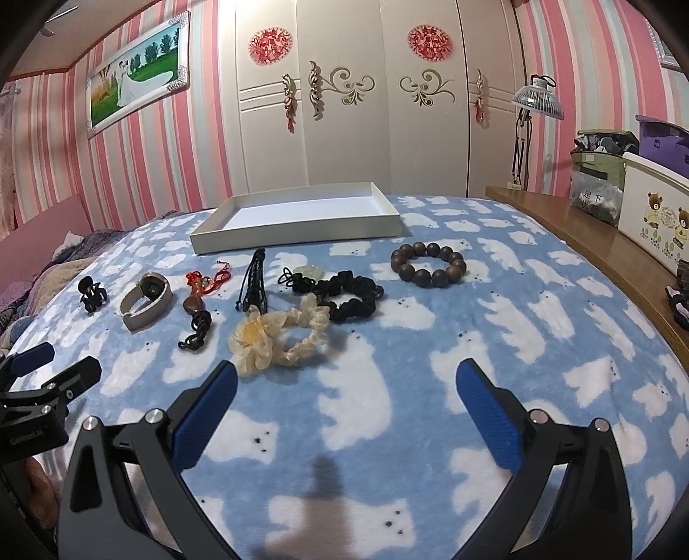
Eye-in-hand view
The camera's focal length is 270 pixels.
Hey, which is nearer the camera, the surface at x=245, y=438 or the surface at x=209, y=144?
the surface at x=245, y=438

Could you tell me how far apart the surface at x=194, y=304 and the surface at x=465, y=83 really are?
139.9 cm

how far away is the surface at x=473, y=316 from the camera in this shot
23.0 cm

